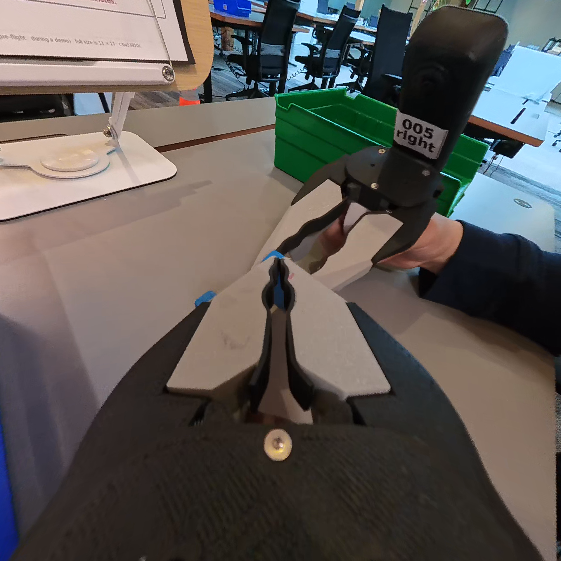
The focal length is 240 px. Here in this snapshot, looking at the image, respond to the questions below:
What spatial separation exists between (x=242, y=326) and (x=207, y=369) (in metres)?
0.019

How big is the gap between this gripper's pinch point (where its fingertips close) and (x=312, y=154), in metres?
0.276

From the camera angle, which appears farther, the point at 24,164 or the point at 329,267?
the point at 24,164

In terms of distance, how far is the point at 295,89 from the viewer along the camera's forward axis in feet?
10.997

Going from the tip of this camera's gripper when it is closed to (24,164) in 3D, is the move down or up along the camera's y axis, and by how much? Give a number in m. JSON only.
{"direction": "up", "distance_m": 0.131}

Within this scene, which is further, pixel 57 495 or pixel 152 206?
pixel 152 206

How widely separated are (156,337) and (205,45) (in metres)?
0.325

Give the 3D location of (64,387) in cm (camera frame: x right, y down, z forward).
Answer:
(-15.0, 7.4, 16.3)

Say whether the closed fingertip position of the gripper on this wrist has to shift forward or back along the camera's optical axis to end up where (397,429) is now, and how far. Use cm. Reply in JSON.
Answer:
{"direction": "back", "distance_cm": 9.7}

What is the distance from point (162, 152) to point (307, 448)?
0.462 meters

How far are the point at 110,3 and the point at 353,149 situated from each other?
0.275 metres

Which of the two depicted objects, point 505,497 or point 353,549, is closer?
point 353,549

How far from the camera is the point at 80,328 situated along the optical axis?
19.0 cm

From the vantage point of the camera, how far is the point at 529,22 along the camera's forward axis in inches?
173.93

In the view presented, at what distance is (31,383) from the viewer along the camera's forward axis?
0.161 m

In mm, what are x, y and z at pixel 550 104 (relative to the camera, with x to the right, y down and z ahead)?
(5337, -3480, 4646)

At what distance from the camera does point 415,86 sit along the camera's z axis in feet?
0.470

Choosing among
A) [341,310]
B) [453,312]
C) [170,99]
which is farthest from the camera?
[170,99]

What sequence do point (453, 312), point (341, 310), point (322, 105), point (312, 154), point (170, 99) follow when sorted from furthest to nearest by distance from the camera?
point (170, 99), point (322, 105), point (312, 154), point (453, 312), point (341, 310)

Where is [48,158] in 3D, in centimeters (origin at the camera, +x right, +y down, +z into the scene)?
(-29.9, -15.8, 30.4)

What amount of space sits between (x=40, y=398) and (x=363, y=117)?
600 millimetres

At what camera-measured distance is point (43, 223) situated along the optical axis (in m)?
0.251

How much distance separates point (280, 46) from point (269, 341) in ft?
11.307

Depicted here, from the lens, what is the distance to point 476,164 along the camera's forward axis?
0.386 metres

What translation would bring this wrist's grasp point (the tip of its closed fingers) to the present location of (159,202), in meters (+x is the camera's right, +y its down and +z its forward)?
(-0.156, -0.087, 0.153)

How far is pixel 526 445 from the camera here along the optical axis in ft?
0.631

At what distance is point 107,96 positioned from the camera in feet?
4.943
